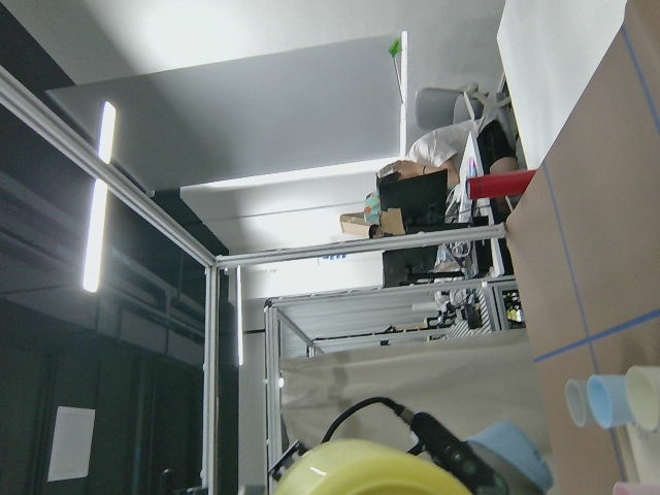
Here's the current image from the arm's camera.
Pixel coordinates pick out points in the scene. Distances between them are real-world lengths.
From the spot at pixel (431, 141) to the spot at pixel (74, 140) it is 2.14 m.
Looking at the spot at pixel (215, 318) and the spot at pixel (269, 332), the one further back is the spot at pixel (269, 332).
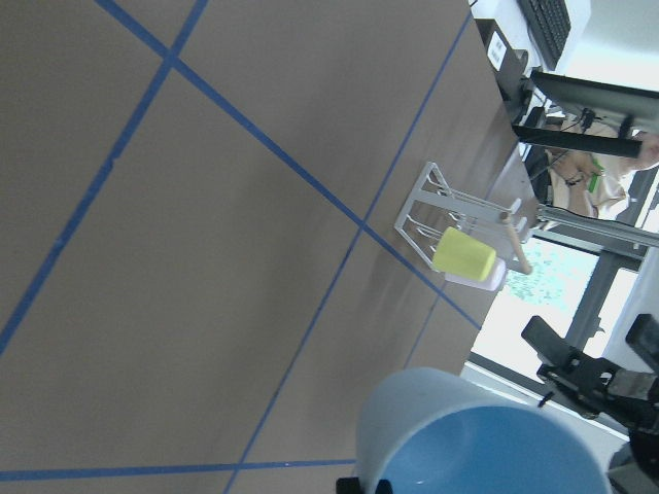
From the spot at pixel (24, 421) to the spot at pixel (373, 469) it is 0.38 m.
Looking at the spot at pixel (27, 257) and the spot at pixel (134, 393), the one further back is the spot at pixel (134, 393).
